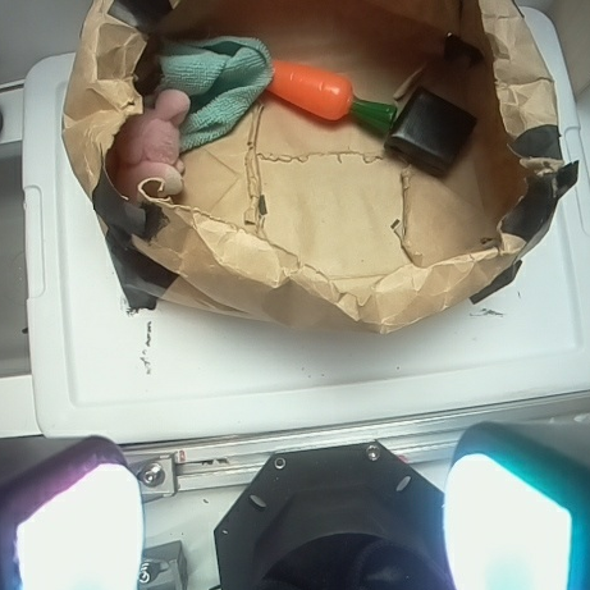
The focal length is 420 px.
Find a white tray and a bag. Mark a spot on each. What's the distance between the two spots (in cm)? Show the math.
White tray: at (170, 371), depth ~ 29.6 cm
Bag: at (298, 224), depth ~ 29.8 cm
Gap in the image plane ~ 13.7 cm
Depth gap = 29.8 - 29.6 = 0.2 cm
Distance = sqrt(gap in the image plane**2 + depth gap**2) = sqrt(13.7**2 + 0.2**2) = 13.7 cm
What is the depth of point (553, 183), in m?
0.180
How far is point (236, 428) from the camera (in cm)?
29.2
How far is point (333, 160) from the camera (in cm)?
30.3
